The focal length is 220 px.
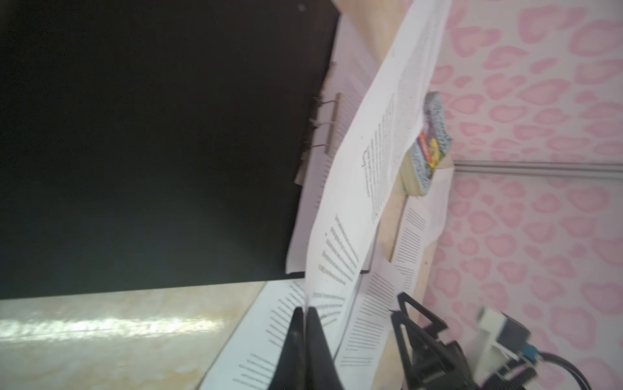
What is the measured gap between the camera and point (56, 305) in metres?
0.130

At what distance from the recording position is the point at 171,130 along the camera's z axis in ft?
0.520

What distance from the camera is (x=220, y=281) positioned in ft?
0.655

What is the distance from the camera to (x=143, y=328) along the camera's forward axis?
164mm

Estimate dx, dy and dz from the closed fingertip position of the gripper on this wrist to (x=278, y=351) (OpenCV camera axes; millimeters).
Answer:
(-29, 128, 173)

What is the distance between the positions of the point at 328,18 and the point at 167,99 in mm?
204

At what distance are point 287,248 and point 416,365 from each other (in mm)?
216

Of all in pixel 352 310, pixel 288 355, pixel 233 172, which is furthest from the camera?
pixel 352 310

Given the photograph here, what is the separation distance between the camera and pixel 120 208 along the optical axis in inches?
5.67

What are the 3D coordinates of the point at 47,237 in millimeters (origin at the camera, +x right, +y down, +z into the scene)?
(-145, 23, 123)

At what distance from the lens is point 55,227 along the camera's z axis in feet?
0.410

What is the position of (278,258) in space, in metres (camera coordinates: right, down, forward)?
(-0.027, 0.067, 0.245)

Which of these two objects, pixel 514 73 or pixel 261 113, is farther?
pixel 514 73

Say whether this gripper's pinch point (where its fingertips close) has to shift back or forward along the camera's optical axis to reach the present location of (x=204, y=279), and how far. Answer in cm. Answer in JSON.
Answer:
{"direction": "forward", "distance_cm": 9.5}

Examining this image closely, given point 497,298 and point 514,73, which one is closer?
point 514,73

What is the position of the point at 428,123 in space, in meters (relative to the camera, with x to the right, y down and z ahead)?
(0.269, -0.143, 0.466)

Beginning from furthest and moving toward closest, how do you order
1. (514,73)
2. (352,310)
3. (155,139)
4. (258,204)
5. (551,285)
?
1. (551,285)
2. (514,73)
3. (352,310)
4. (258,204)
5. (155,139)

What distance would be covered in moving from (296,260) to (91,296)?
6.95 inches

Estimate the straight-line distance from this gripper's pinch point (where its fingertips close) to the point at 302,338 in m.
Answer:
0.021

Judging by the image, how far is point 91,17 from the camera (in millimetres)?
124

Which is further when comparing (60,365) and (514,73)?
(514,73)

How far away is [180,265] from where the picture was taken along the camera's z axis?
0.572 feet

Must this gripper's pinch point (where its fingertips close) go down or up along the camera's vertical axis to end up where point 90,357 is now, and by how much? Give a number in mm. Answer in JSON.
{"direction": "down", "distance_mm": 50}

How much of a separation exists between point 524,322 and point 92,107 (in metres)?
0.928

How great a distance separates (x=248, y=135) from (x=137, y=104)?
8.2 cm

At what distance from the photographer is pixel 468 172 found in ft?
2.556

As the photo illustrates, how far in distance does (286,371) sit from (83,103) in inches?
6.65
